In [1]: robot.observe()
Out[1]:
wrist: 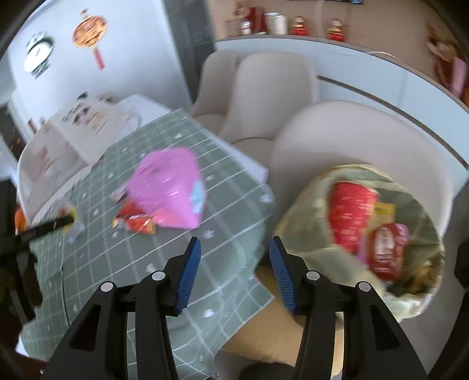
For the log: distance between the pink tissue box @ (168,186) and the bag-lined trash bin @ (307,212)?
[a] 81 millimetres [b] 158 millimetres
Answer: b
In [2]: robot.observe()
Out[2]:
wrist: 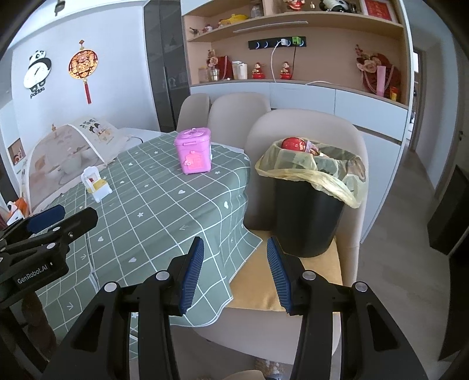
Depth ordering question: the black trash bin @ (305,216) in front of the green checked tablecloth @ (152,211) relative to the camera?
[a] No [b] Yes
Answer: a
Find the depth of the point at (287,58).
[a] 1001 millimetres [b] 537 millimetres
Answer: a
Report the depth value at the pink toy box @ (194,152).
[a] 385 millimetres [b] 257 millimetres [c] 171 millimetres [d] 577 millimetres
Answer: a
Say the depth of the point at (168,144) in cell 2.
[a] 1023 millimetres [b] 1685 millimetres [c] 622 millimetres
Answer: c
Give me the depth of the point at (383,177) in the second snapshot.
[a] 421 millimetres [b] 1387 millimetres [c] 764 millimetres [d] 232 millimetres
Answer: c
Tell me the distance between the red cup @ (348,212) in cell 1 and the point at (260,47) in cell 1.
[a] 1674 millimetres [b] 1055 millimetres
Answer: b
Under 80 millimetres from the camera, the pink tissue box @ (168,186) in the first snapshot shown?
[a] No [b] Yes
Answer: a
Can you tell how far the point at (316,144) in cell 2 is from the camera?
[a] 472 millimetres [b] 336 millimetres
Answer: a
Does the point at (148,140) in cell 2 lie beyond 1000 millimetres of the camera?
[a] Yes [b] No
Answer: b
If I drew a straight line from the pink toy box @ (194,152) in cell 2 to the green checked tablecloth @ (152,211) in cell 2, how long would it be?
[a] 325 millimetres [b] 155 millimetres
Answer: b
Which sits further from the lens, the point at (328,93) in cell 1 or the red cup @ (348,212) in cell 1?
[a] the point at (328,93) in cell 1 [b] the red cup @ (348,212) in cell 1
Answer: a
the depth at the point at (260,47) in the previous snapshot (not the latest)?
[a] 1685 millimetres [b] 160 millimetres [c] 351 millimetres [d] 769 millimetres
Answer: d
